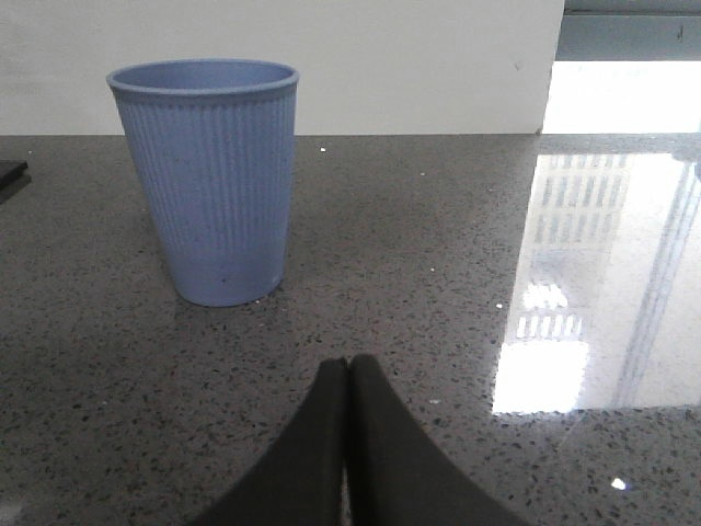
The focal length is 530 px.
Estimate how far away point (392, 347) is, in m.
0.241
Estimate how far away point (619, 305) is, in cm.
27.5
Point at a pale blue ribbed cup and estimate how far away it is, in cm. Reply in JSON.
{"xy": [209, 181], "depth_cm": 22.6}
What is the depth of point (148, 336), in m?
0.246
